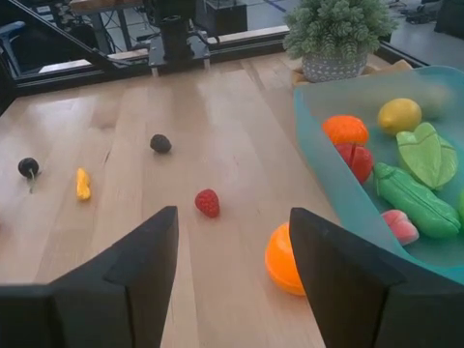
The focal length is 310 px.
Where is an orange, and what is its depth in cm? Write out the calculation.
Location: (280, 266)
Edge pixels: (273, 231), (287, 291)
Size in pixels = sqrt((287 - 273)**2 + (291 - 231)**2) = 62 px
True size ~ 4.5 cm
Distance = focal length * true size / size in pixels = 310 * 4.5 / 62 = 22.5 cm
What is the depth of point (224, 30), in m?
2.444
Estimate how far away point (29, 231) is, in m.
0.330
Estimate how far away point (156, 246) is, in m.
0.074
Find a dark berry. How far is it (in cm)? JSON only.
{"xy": [160, 143], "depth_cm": 40.3}
